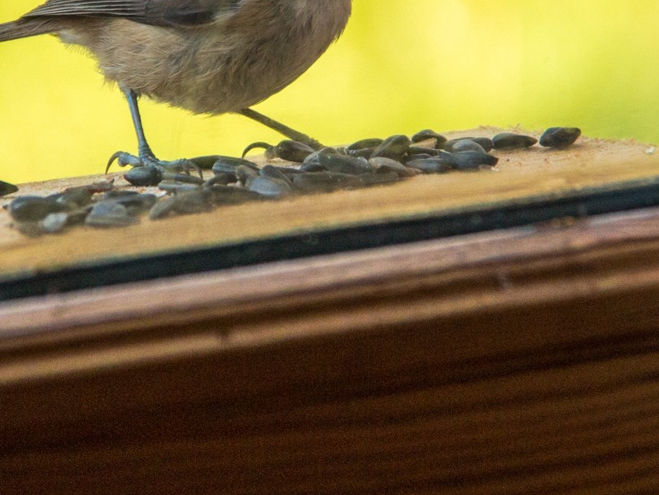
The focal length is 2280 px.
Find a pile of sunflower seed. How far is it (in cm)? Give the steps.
Position in the image: (265, 175)
Edges: (11, 214), (578, 131)
Span in pixels = √((578 − 11)² + (214 − 131)²) = 573 px
True span ≈ 12.3 cm
Distance = focal length × true span ÷ span in pixels = 2280 × 12.3 ÷ 573 = 48.9 cm
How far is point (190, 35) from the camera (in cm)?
64.0
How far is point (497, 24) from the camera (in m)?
0.60
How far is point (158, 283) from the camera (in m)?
0.37
